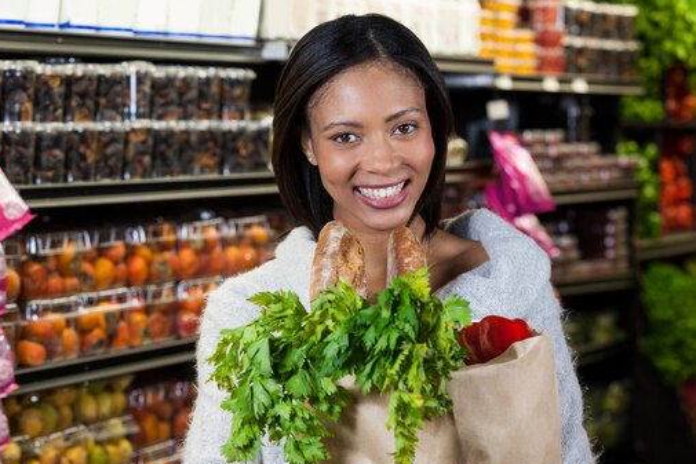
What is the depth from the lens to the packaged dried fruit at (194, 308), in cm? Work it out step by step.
Edge pixels: (205, 278), (178, 337)
Physical span across the view ≈ 22.0 cm
Span in pixels = √((205 - 178)² + (337 - 278)²) = 65 px
Focal length ≈ 1260 px
Depth = focal length × physical span / span in pixels = 1260 × 22.0 / 65 = 426.5 cm
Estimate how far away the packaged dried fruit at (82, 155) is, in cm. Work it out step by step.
Edge pixels: (83, 122), (81, 181)
Physical span across the view ≈ 17.9 cm
Span in pixels = √((83 - 81)² + (181 - 122)²) = 59 px
Depth = focal length × physical span / span in pixels = 1260 × 17.9 / 59 = 382.3 cm
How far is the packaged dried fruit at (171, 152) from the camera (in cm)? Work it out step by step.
Edge pixels: (171, 121), (166, 177)
Physical span across the view ≈ 18.2 cm
Span in pixels = √((171 - 166)² + (177 - 121)²) = 56 px
Depth = focal length × physical span / span in pixels = 1260 × 18.2 / 56 = 409.5 cm
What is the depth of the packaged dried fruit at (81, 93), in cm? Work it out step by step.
Edge pixels: (82, 64), (80, 122)
Physical span across the view ≈ 17.7 cm
Span in pixels = √((82 - 80)² + (122 - 64)²) = 58 px
Depth = focal length × physical span / span in pixels = 1260 × 17.7 / 58 = 384.5 cm
